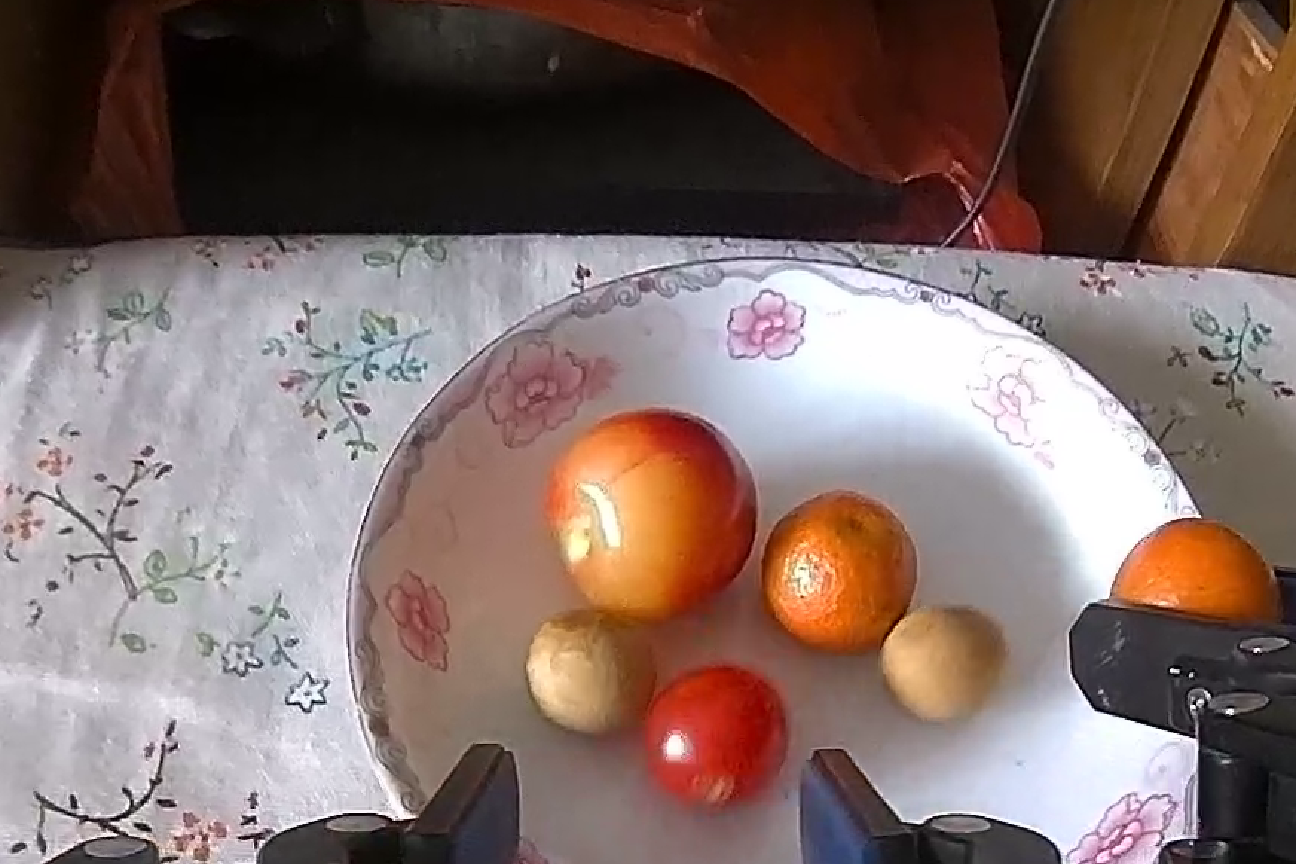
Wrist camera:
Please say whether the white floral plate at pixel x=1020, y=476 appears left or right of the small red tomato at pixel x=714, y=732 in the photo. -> Right
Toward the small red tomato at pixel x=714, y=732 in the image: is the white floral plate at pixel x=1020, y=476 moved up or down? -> Down
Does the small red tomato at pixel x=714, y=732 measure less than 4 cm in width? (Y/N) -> Y
